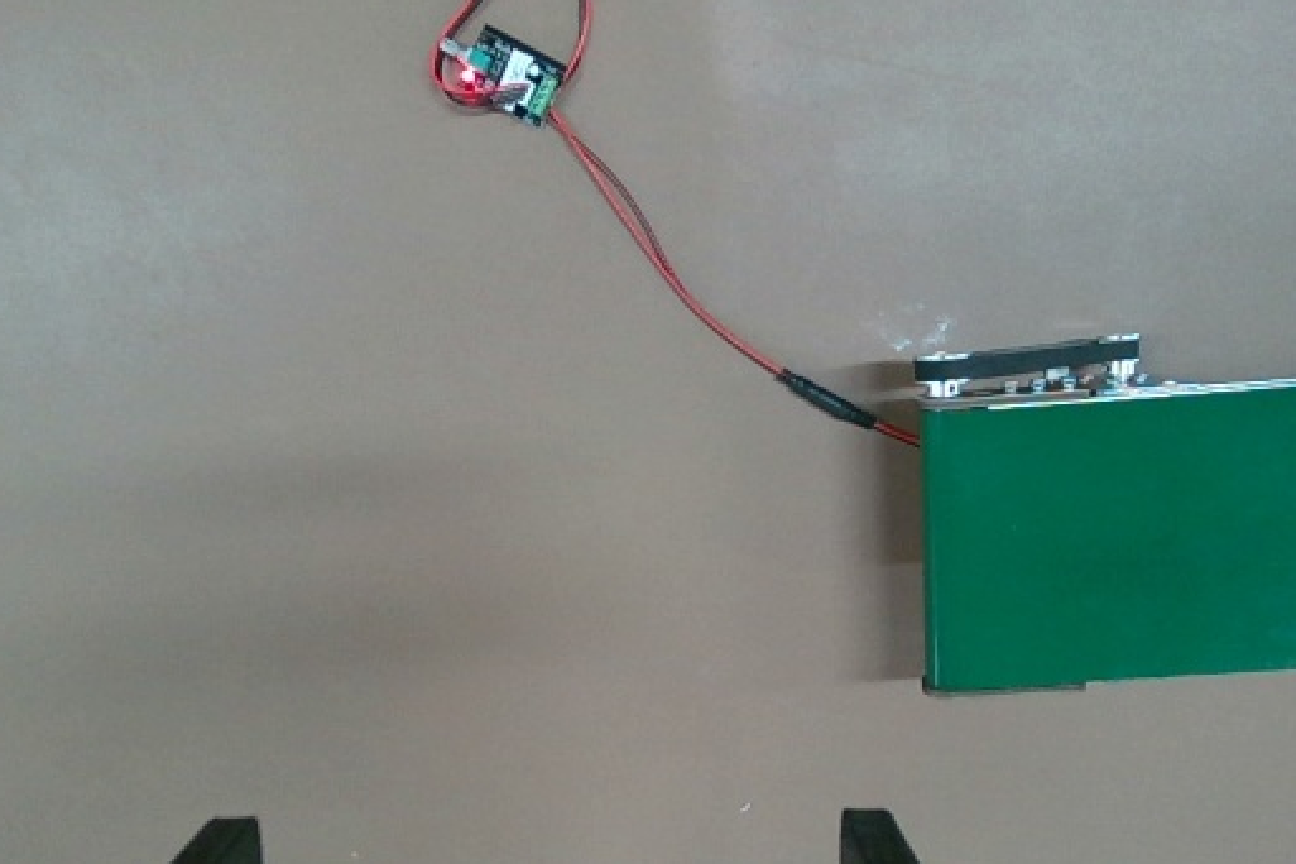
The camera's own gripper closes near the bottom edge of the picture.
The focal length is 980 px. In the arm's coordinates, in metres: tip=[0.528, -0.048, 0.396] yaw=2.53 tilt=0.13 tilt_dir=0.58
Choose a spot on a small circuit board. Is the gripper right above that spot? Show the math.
Small circuit board: at (506, 64)
Where the gripper would land: (636, 427)
Offset right in the picture ≈ -0.066 m
Offset up in the picture ≈ 0.195 m
Picture right, in the arm's axes = (cos(yaw), sin(yaw)) = (cos(2.53), sin(2.53)) = (-0.819, 0.574)
Picture up, in the arm's axes = (-sin(yaw), cos(yaw)) = (-0.574, -0.819)
Move = offset right · picture right + offset up · picture up = -0.066 · (-0.819, 0.574) + 0.195 · (-0.574, -0.819) = (-0.058, -0.198) m
New position = tip + move = (0.528, -0.048) + (-0.058, -0.198) = (0.470, -0.246) m
Length of the move = √((-0.058)² + (-0.198)²) = 0.206 m
Lined up (within 0.02 m)? 0.206 ≥ 0.02, so no
